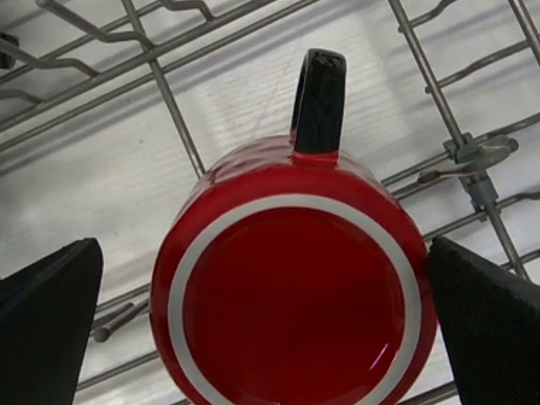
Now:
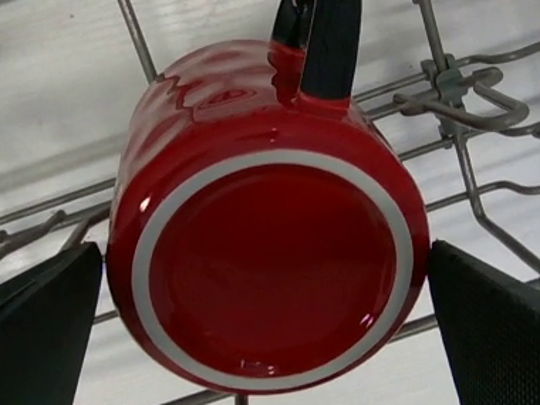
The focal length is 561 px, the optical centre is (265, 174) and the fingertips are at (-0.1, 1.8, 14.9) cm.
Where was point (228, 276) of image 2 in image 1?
[252, 312]
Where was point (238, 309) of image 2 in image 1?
[264, 344]
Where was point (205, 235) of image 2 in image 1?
[230, 273]
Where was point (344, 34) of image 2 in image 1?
[327, 102]
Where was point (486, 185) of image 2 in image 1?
[529, 254]
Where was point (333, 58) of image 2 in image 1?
[320, 121]
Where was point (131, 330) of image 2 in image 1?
[171, 372]
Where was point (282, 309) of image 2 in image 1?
[303, 343]
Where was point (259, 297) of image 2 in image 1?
[281, 332]
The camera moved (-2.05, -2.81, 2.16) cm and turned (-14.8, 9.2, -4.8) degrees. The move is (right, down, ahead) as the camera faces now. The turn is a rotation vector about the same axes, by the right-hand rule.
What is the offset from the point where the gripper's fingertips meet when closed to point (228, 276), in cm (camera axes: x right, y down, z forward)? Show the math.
Match in image 1: (252, 312)
Lens distortion: small
Without the rotation = (252, 312) rotated by (14.8, -9.2, 4.8) degrees = (157, 160)
Shift in y = 160 - 276 = -116 px
Pixels from centre = 160 - 174 = -14 px
Depth = (focal length * move down - pixels from centre * move ahead) / shift = (561 * (-2.81) - (-14) * 2.16) / (-116) = (-1576.41 - (-30.24)) / (-116) = -1546.17 / (-116) = 13.3 cm
Right of the camera = (x - centre x) * depth / focal length = (228 - 265) * 13.3 / 561 = -0.9 cm
Down from the camera = (y - centre y) * depth / focal length = (276 - 174) * 13.3 / 561 = 2.4 cm
Offset = (right, down, depth) - fingertips = (-0.9, 2.4, 13.3) - (-0.1, 1.8, 14.9) = (-0.8, 0.6, -1.6) cm
Is that point where the fingertips would close? yes
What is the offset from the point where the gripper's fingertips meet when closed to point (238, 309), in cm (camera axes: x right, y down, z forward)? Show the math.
Match in image 1: (264, 344)
Lens distortion: small
Without the rotation = (264, 344) rotated by (14.8, -9.2, 4.8) degrees = (167, 191)
Shift in y = 191 - 309 = -118 px
Pixels from centre = 191 - 174 = 17 px
Depth = (focal length * move down - pixels from centre * move ahead) / shift = (561 * (-2.81) - 17 * 2.16) / (-118) = (-1576.41 - 36.72) / (-118) = -1613.13 / (-118) = 13.7 cm
Right of the camera = (x - centre x) * depth / focal length = (238 - 265) * 13.7 / 561 = -0.7 cm
Down from the camera = (y - centre y) * depth / focal length = (309 - 174) * 13.7 / 561 = 3.3 cm
Offset = (right, down, depth) - fingertips = (-0.7, 3.3, 13.7) - (-0.1, 1.8, 14.9) = (-0.6, 1.5, -1.2) cm
Is that point where the fingertips would close? yes
